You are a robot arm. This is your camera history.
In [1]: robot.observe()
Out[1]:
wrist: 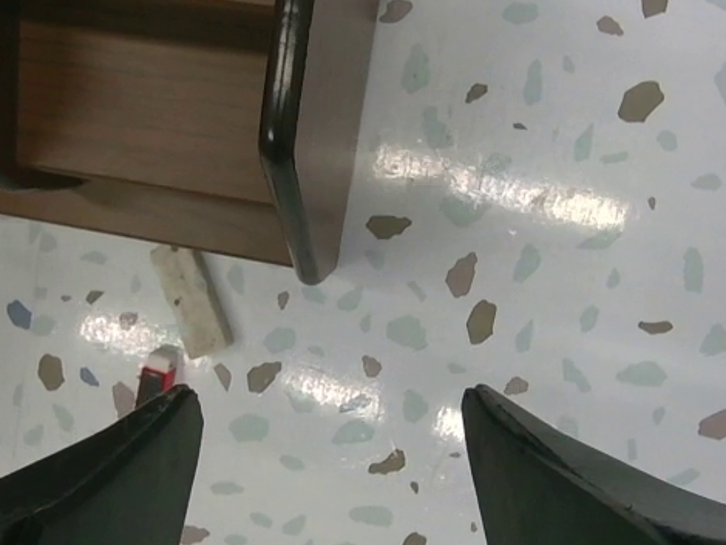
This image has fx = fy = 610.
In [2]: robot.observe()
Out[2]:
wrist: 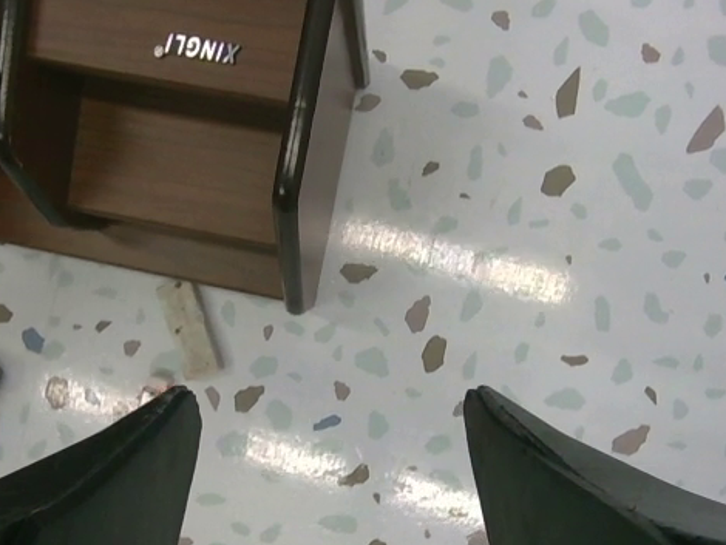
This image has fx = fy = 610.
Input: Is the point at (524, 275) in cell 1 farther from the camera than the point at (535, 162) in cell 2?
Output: No.
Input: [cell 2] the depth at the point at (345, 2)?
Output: Around 21.1 cm.
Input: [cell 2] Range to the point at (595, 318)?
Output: Around 33.0 cm.
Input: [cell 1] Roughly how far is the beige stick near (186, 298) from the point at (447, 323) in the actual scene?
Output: Around 12.0 cm.
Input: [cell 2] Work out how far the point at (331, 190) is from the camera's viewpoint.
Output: Around 29.9 cm.
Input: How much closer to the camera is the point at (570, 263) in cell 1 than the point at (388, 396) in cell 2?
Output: 6.0 cm.
